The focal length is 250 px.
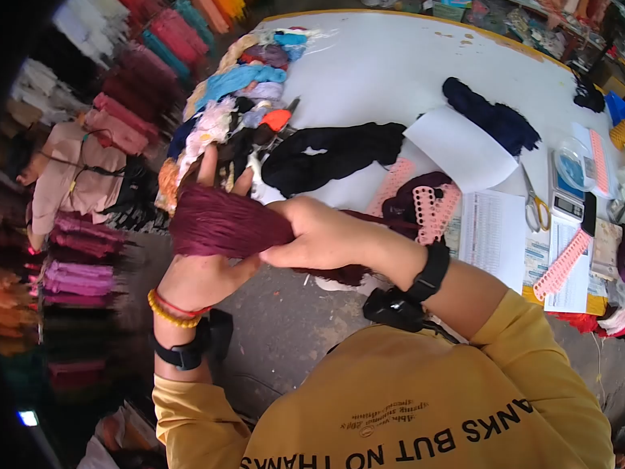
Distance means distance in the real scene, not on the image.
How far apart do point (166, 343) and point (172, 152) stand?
2.649 feet

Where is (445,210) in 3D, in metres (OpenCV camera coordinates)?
(0.342, -0.065, 0.578)

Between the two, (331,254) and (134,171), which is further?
(134,171)

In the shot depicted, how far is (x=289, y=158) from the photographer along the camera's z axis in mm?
682

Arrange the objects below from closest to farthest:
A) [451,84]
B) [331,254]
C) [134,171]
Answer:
[331,254]
[451,84]
[134,171]

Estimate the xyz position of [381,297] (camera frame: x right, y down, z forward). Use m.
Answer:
(0.070, 0.064, 0.241)

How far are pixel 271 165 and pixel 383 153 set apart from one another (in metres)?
0.31

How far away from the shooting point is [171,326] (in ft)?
0.65

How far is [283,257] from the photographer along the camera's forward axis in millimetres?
221

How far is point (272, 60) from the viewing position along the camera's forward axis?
77.4 cm

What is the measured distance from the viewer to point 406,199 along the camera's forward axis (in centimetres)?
59.7

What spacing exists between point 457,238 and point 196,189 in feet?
1.99

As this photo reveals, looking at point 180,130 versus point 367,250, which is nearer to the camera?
point 367,250

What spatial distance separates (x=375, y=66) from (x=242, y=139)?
538 millimetres

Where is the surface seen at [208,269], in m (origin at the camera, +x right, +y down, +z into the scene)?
(-0.095, 0.030, 0.210)

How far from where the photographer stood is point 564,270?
442 mm

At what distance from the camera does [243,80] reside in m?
0.70

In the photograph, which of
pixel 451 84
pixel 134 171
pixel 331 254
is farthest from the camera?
pixel 134 171

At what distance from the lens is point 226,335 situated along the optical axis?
0.27 meters

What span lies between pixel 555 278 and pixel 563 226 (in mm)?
175

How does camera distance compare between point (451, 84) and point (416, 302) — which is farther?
point (451, 84)

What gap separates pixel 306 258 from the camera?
0.704ft

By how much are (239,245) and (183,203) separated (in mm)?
68
